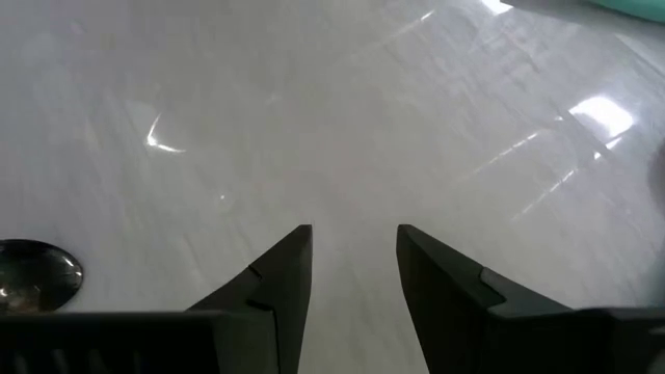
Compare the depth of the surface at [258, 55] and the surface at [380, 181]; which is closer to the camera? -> surface at [380, 181]
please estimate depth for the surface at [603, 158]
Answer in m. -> 0.170
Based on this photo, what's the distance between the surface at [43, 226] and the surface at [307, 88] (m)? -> 0.149
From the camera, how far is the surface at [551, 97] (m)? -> 0.184
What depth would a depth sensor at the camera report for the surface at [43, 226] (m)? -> 0.163
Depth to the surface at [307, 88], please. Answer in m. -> 0.190
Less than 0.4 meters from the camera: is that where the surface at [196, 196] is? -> Yes.
